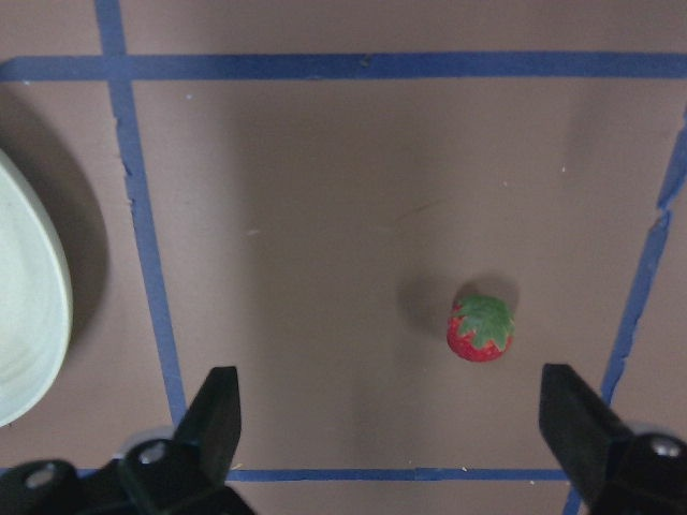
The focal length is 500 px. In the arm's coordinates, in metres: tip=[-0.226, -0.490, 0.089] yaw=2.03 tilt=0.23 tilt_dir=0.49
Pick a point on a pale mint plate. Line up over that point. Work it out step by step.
Pale mint plate: pixel (34, 274)
Going straight down, the gripper lands at: (378, 259)
Error right in the picture ≈ -0.157 m
Error up in the picture ≈ 0.002 m
Picture right, in the arm's axes = (cos(yaw), sin(yaw)) = (cos(2.03), sin(2.03)) = (-0.443, 0.896)
Picture up, in the arm's axes = (-sin(yaw), cos(yaw)) = (-0.896, -0.443)
Move = error right · picture right + error up · picture up = -0.157 · (-0.443, 0.896) + 0.002 · (-0.896, -0.443) = (0.068, -0.142) m
Goal = tip + move = (-0.226, -0.490) + (0.068, -0.142) = (-0.158, -0.632) m
Length of the move = √(0.068² + (-0.142)²) = 0.157 m
Lined up already (within 0.02 m)? 0.157 ≥ 0.02, so no
